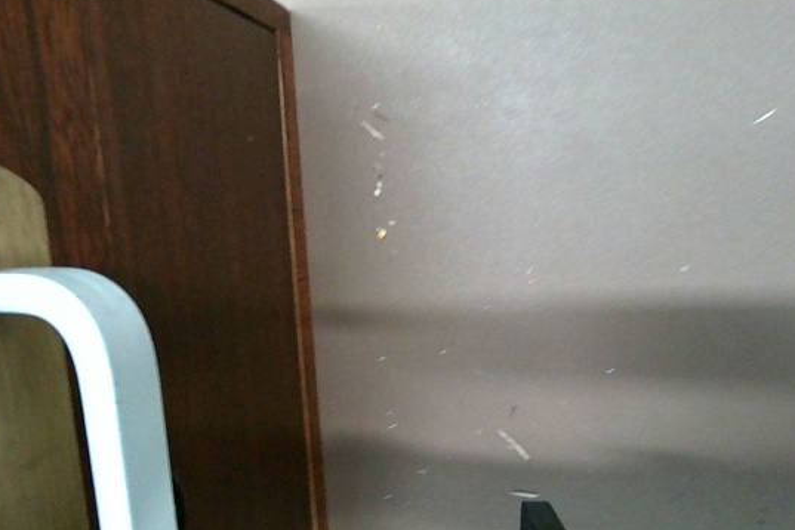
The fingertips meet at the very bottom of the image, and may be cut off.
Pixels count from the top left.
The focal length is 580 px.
> Need depth of the white bar handle seen at (x=101, y=326) from the camera. Answer in a sentence.
The camera is separated from the white bar handle seen at (x=101, y=326) by 10.2 cm.
> Could you tell me how far to the left or right the white bar handle seen at (x=101, y=326) is from the fingers? Answer in a sentence.
I need to move sideways to line up with the white bar handle seen at (x=101, y=326), and the move is 4.2 cm to the left.
> Up or down relative to the camera picture to get the arm pointing at the white bar handle seen at (x=101, y=326)? Answer in a sentence.
Pointing the TCP at the white bar handle seen at (x=101, y=326) means moving it in the image up.
